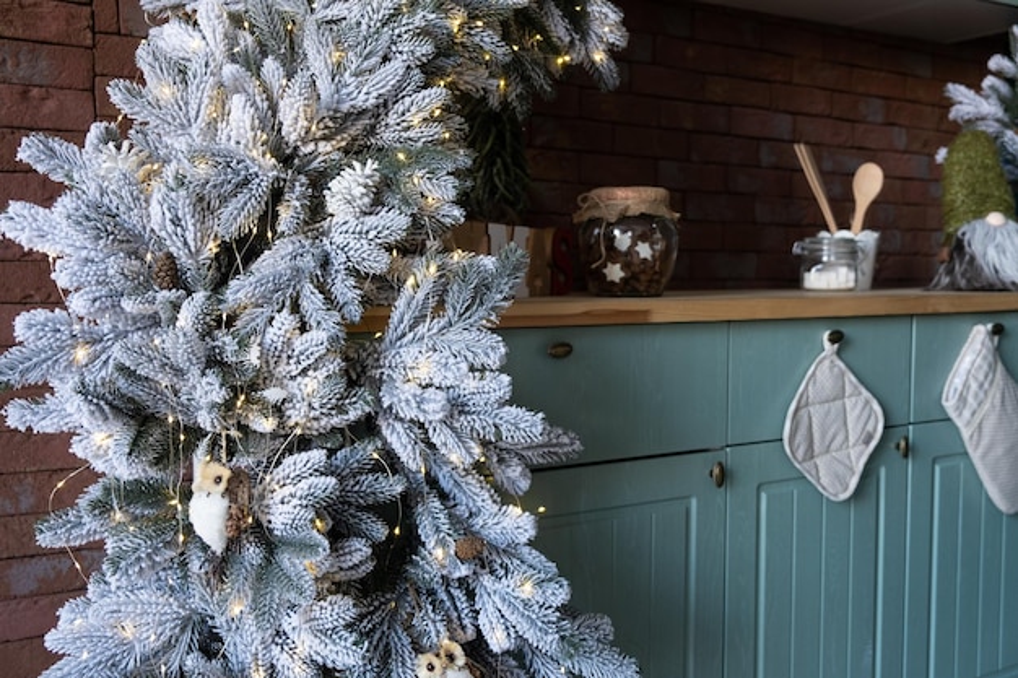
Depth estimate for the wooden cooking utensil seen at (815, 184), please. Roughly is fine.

approximately 2.6 metres

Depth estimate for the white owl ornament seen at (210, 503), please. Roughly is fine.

approximately 1.6 metres

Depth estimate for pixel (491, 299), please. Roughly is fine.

approximately 1.8 metres

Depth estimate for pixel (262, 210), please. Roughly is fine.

approximately 1.7 metres

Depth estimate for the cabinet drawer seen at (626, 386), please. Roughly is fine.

approximately 2.0 metres

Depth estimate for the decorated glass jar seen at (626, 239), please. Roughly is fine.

approximately 2.2 metres

